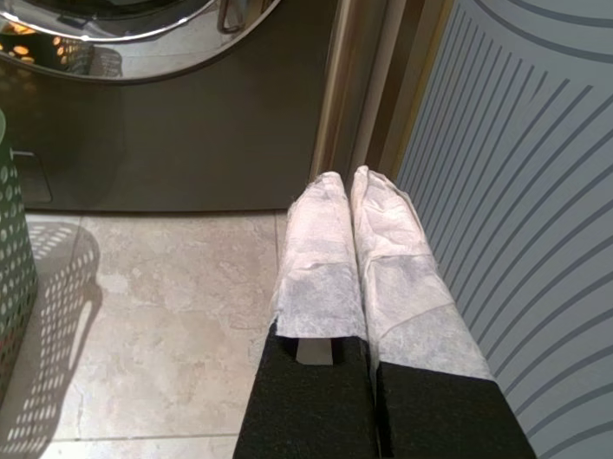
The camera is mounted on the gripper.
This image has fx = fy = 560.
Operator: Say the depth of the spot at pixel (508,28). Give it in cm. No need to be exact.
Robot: Estimated at 28 cm.
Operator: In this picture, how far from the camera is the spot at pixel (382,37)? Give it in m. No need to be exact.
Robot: That's 0.30 m.
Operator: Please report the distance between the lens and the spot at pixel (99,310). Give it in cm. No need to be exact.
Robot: It's 83 cm away.
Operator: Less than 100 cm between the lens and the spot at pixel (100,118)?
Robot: yep
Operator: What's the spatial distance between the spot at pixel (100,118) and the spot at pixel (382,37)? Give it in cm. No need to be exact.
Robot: It comes to 58 cm.
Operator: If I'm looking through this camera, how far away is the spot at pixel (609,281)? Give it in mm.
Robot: 242 mm or so.
